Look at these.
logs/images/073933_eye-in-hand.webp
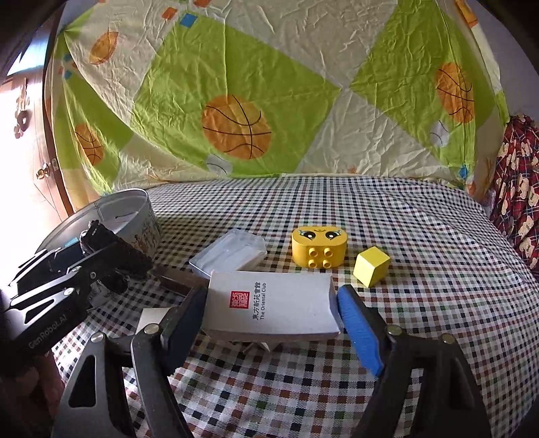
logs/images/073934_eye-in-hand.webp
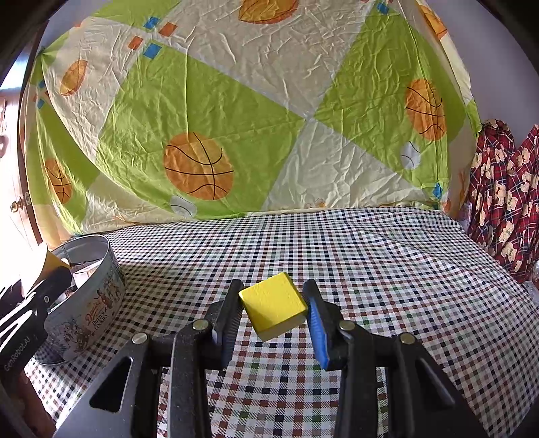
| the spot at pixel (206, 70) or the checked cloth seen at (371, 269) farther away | spot at pixel (206, 70) |
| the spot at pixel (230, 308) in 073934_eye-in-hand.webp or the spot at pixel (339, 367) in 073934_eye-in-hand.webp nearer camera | spot at pixel (339, 367) in 073934_eye-in-hand.webp |
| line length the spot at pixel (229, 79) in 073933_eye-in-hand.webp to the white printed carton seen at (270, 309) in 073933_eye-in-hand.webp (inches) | 17.4 |
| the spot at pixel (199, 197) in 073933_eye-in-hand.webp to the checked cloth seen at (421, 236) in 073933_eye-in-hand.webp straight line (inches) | 17.0 |
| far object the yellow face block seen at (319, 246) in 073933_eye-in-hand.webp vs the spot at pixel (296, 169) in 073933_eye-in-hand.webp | spot at pixel (296, 169) in 073933_eye-in-hand.webp |
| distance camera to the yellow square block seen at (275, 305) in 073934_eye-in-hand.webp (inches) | 3.9 |
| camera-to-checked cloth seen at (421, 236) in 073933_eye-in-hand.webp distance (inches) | 9.9 |
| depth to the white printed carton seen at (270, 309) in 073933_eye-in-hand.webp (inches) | 4.2 |
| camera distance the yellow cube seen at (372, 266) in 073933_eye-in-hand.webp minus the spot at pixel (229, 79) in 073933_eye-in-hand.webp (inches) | -6.5 |
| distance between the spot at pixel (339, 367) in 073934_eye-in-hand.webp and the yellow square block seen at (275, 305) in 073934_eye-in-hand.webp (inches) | 1.8 |
